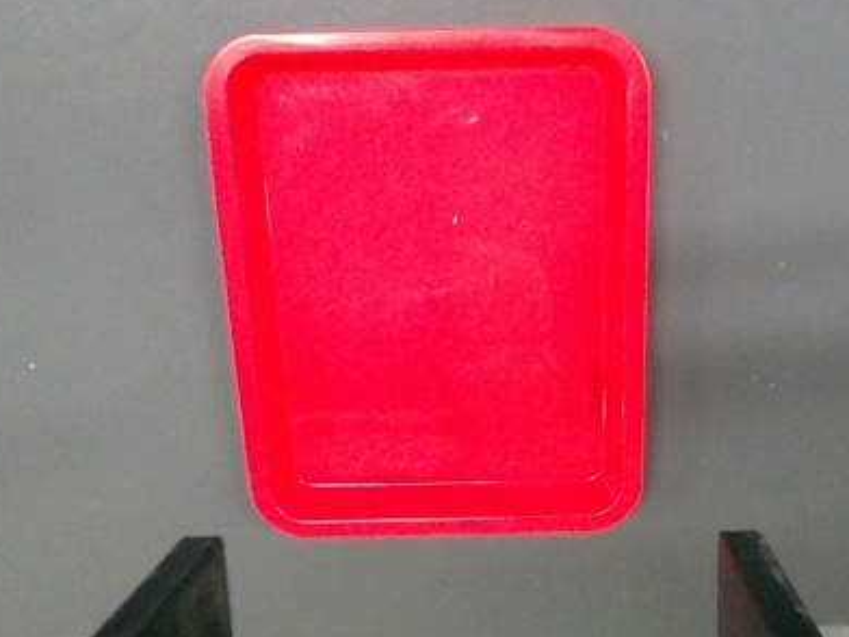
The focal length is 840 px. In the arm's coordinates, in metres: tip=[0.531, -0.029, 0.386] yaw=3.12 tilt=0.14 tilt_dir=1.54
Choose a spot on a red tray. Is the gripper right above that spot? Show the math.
Red tray: pixel (432, 191)
Spot straight below the gripper: (512, 230)
Gap right in the image ≈ -0.052 m
Gap up in the image ≈ 0.026 m
Image right, in the arm's axes = (cos(yaw), sin(yaw)) = (cos(3.12), sin(3.12)) = (-1.000, 0.022)
Image up, in the arm's axes = (-sin(yaw), cos(yaw)) = (-0.022, -1.000)
Move = gap right · image right + gap up · image up = -0.052 · (-1.000, 0.022) + 0.026 · (-0.022, -1.000) = (0.051, -0.027) m
Target = tip + move = (0.531, -0.029) + (0.051, -0.027) = (0.582, -0.056) m
Length of the move = √(0.051² + (-0.027)²) = 0.058 m
Lined up (within 0.02 m)? 0.058 ≥ 0.02, so no
